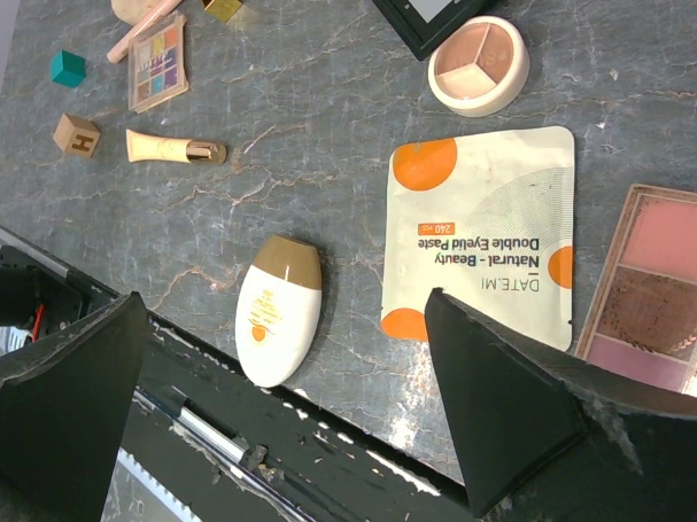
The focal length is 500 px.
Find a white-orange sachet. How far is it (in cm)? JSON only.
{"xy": [483, 235], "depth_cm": 25.9}
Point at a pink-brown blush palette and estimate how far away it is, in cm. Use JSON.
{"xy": [673, 287], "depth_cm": 20.6}
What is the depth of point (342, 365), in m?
0.307
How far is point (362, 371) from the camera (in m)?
0.299
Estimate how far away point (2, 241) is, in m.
0.604
